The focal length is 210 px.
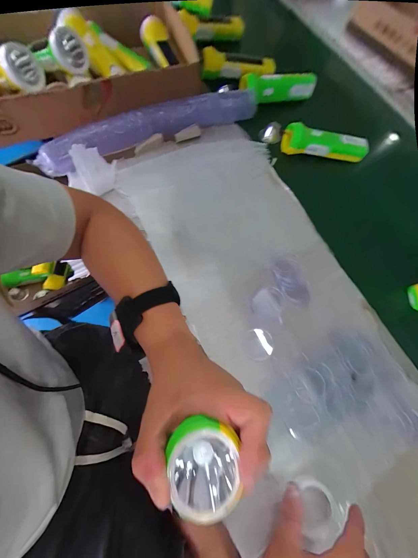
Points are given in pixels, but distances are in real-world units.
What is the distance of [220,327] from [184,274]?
9.8cm

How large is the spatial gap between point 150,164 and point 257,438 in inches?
16.32

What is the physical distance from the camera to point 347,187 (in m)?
0.495

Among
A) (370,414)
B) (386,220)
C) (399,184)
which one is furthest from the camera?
(386,220)

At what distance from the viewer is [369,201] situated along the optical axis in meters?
0.512

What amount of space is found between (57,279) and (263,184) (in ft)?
2.061

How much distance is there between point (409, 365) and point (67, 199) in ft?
1.681

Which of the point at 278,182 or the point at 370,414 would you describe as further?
the point at 278,182

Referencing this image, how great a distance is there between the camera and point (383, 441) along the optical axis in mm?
273

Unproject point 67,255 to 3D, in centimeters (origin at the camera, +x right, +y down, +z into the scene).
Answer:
(-19.0, -3.1, 27.7)

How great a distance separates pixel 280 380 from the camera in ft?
0.951

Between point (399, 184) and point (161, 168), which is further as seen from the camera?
point (399, 184)

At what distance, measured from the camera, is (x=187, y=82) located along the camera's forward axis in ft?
1.363

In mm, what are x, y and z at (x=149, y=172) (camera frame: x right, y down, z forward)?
(-110, -197, 380)

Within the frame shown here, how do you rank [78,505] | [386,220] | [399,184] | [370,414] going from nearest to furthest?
[370,414], [78,505], [399,184], [386,220]

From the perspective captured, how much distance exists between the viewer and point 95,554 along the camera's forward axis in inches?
11.10

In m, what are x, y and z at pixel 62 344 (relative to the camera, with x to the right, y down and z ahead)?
(-0.261, 0.117, 0.368)

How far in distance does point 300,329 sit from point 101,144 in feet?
1.447

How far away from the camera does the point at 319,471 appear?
0.861 feet

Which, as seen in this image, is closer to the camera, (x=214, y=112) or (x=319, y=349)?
(x=319, y=349)

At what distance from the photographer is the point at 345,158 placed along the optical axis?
0.413 m

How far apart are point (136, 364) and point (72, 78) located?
51.2 centimetres

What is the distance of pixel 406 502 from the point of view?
265 mm
